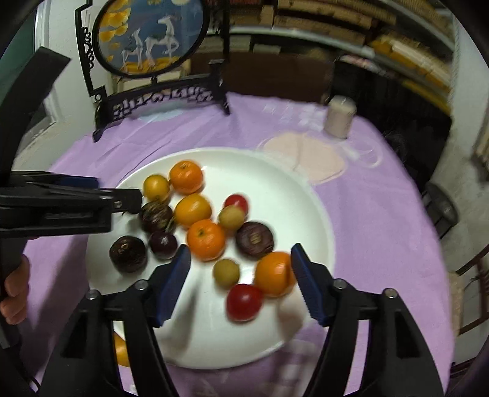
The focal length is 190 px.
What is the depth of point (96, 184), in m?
0.154
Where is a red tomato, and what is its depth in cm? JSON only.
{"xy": [244, 301], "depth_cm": 12.6}
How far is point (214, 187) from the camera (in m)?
0.244
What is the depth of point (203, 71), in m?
0.958
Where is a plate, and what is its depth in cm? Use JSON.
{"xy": [309, 195], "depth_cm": 20.4}
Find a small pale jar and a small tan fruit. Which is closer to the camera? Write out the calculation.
Small pale jar: at (339, 121), depth ≈ 34.6 cm
Small tan fruit: at (226, 272), depth ≈ 14.7 cm
Compare the depths: 14.7 < 34.6
Closer to the camera: small tan fruit
